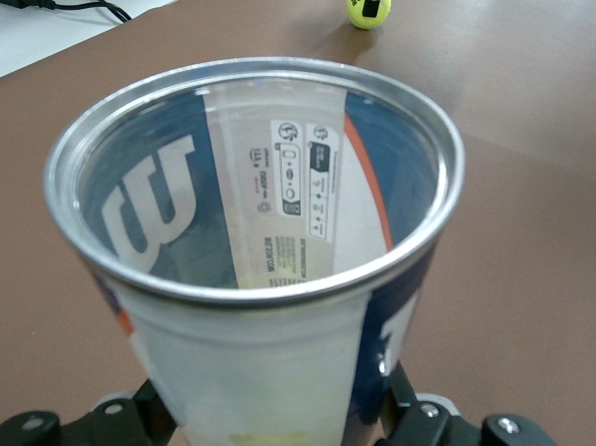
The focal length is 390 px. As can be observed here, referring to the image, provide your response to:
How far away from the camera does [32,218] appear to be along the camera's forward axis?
31.9 cm

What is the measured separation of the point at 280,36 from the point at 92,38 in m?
0.254

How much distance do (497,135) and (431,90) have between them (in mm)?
108

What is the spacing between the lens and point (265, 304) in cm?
6.8

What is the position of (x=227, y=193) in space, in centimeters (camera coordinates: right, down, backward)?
(-2.8, -1.1, -15.4)

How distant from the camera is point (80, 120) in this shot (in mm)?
109

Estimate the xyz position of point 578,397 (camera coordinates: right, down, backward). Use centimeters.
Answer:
(19.0, 11.8, -25.4)

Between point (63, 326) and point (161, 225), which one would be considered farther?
point (63, 326)

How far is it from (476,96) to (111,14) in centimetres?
53.9

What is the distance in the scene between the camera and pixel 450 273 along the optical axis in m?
0.316

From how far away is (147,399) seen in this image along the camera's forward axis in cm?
11.8

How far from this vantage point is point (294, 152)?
0.486 feet

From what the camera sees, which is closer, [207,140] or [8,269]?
[207,140]

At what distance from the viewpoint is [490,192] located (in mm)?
386

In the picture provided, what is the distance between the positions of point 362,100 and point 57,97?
428mm

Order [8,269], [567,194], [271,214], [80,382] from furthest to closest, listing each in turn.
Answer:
[567,194] → [8,269] → [80,382] → [271,214]

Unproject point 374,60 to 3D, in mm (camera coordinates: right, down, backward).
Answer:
(109, -230, -553)

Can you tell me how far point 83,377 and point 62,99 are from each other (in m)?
0.324

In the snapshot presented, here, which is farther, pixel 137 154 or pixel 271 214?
pixel 271 214

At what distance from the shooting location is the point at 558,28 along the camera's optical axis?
70.0cm

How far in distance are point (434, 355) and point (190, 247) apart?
19.8 centimetres

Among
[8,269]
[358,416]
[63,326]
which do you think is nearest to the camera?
[358,416]

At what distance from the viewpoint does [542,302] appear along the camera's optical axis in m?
0.303
